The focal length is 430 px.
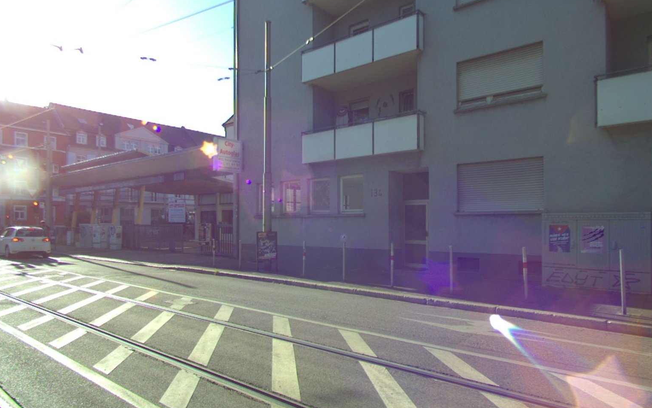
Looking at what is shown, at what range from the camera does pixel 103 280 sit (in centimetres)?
1129

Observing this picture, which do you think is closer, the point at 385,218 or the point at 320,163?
the point at 385,218

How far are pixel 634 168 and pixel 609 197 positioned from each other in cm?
75

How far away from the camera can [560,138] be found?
10398 millimetres

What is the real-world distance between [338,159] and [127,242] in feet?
53.7

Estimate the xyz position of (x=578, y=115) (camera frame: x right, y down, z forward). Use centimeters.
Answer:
(589, -199, 1023)

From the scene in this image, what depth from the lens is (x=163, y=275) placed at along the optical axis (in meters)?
13.6

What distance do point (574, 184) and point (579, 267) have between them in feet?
6.27

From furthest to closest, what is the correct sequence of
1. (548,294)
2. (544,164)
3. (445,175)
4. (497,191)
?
1. (445,175)
2. (497,191)
3. (544,164)
4. (548,294)

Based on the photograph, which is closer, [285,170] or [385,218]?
[385,218]

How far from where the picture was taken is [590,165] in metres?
10.0

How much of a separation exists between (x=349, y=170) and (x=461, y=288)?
5962 mm

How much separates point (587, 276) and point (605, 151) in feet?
9.03

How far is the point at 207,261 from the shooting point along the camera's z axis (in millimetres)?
17482

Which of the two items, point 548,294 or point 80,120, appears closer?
point 548,294

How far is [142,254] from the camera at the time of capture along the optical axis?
2165 centimetres

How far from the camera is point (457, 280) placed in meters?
11.0

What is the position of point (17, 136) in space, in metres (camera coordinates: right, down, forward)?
(-43.57, -9.31, 58.72)

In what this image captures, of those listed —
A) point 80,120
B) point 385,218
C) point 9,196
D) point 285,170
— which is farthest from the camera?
point 80,120

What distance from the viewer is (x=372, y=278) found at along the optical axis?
453 inches

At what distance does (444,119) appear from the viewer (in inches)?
483

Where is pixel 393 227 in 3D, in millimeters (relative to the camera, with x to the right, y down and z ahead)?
(2102, 725, 13417)

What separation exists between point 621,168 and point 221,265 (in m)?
12.2
